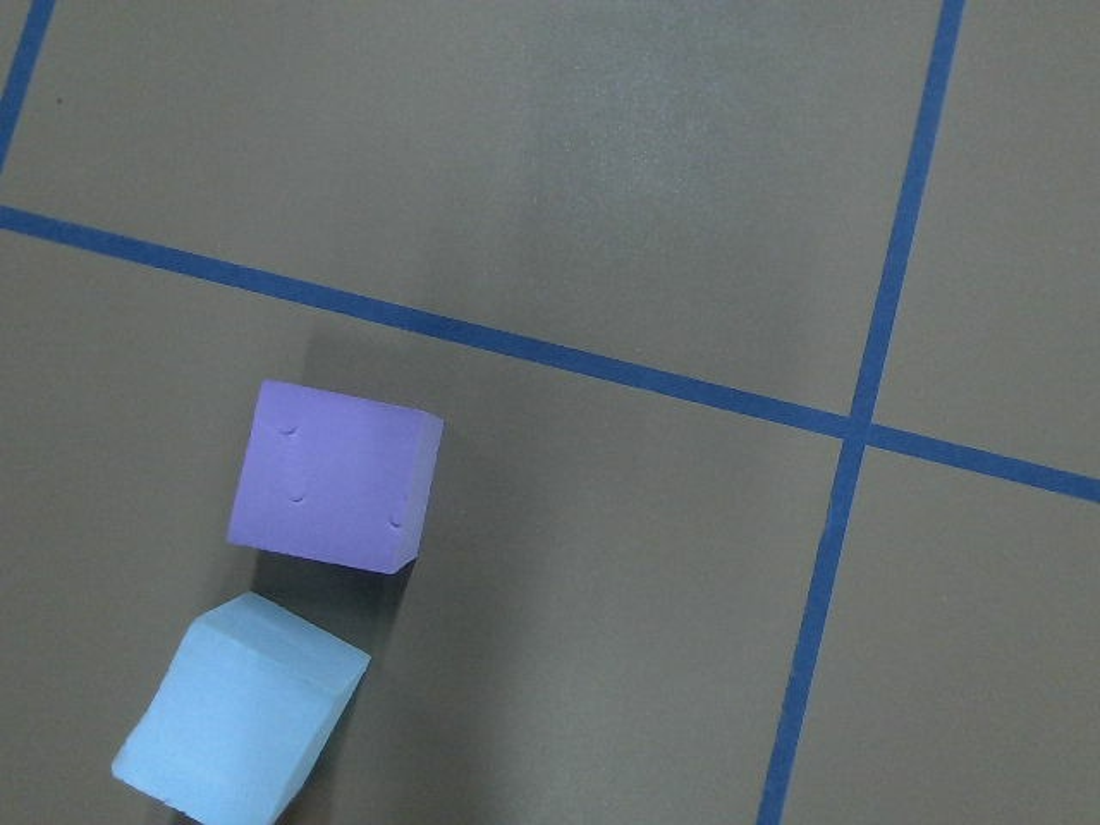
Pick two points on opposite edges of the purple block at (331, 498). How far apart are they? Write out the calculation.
Actual span ≈ 6.0 cm
Endpoints: (318, 560), (353, 397)
Apparent span = √((353 − 318)² + (560 − 397)²) = 167 px
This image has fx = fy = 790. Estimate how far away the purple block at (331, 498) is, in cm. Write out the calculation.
Distance = focal length × actual span ÷ apparent span = 790 × 6.0 ÷ 167 = 28.4 cm
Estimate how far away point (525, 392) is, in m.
0.351
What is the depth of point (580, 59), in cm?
36.1
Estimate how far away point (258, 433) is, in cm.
28.8
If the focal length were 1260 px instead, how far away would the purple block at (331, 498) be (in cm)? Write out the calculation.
Distance = focal length × actual span ÷ apparent span = 1260 × 6.0 ÷ 167 = 45.3 cm
